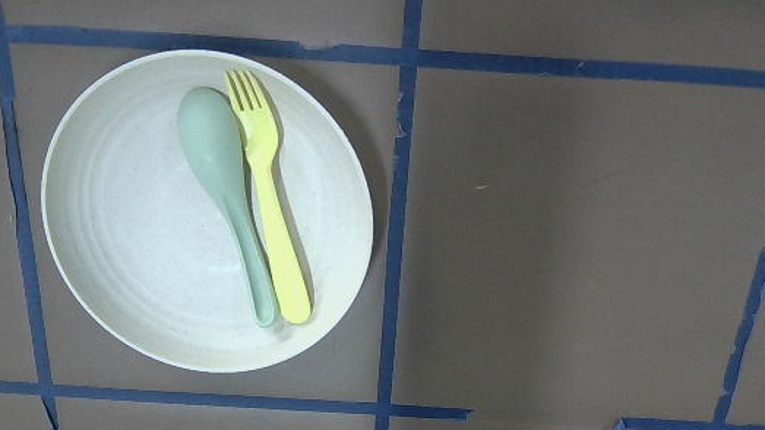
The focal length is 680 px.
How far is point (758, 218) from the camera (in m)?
0.432
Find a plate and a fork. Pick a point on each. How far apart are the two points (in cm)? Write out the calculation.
Plate: at (141, 243), depth ≈ 43.9 cm
Fork: at (249, 100), depth ≈ 39.9 cm
Offset in the image plane ≈ 11.2 cm
Depth offset = 43.9 - 39.9 = 4.0 cm
Straight-line distance = √(offset in the image plane² + depth offset²) = √(11.2² + 4.0²) = 11.9 cm
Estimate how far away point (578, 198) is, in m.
0.429
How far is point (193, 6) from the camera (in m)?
0.392
